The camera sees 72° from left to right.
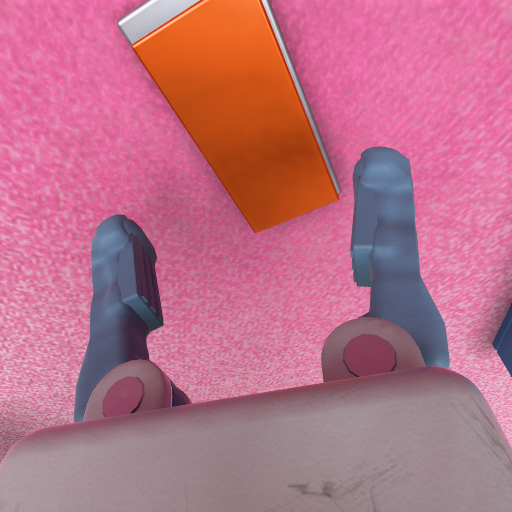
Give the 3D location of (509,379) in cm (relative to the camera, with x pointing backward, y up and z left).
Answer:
(-36.7, -13.0, -26.7)

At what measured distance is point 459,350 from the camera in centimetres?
32.0

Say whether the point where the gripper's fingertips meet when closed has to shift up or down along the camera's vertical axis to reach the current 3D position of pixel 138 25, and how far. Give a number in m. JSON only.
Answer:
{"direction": "up", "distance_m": 0.069}

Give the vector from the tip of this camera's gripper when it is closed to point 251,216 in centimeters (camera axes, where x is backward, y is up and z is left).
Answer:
(-6.5, 0.4, -0.1)

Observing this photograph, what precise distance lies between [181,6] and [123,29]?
2.4 centimetres

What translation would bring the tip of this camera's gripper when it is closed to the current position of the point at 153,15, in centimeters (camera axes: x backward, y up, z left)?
(-0.7, 7.2, 3.4)

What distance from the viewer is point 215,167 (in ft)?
0.544

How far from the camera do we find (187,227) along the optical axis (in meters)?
0.205

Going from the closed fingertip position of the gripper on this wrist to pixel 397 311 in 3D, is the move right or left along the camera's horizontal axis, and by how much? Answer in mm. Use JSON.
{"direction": "right", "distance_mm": 32}

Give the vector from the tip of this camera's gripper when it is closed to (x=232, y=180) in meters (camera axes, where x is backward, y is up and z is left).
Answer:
(-0.049, 0.020, 0.008)

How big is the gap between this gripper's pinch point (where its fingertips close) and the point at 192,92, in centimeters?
5.8

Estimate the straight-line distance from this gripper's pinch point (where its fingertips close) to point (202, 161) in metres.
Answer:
0.066

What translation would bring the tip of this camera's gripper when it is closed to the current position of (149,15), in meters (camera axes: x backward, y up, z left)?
(-0.007, 0.072, 0.036)

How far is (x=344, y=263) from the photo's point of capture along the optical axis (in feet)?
0.761

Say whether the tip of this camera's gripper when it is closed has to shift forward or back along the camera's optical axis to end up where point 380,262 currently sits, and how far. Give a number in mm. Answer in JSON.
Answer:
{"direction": "back", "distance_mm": 41}

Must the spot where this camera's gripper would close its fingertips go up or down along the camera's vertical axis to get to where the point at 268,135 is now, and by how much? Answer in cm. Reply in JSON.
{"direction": "up", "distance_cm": 3.7}

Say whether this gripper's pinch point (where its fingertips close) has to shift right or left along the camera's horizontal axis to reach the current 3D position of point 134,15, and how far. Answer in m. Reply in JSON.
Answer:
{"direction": "left", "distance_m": 0.041}

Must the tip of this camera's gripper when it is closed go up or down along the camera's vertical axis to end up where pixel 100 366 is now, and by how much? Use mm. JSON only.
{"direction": "down", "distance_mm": 43}
